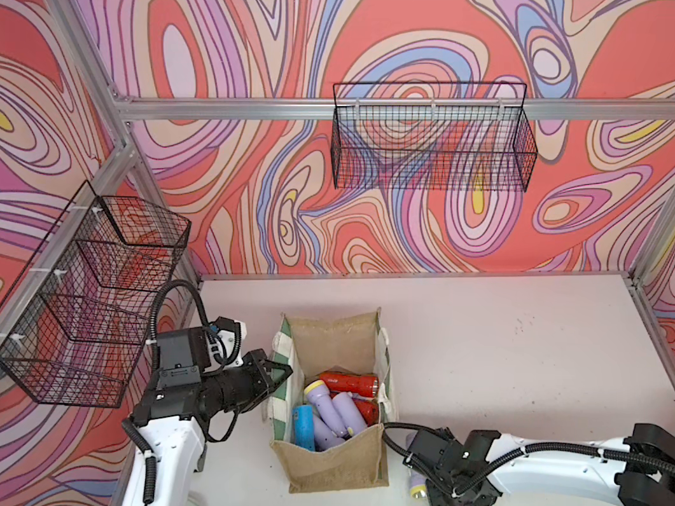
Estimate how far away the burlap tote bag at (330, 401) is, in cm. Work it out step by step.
Actual span ~ 19.7 cm
Endpoints: (268, 404), (391, 398)
Span in pixels = sqrt((391 - 268)**2 + (404 - 398)**2) = 123 px
Focal length ~ 470 px
Depth = focal length * actual span / span in pixels = 470 * 19.7 / 123 = 75.3 cm
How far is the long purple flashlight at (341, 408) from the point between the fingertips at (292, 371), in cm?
14.2
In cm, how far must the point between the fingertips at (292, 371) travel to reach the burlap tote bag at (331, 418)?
15.2
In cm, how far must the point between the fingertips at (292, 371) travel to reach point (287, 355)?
3.6
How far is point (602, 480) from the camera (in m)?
0.484
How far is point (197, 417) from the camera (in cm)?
55.5
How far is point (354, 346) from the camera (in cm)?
88.9
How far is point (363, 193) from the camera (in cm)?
108.4
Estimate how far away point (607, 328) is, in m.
1.128
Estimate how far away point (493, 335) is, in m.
1.100
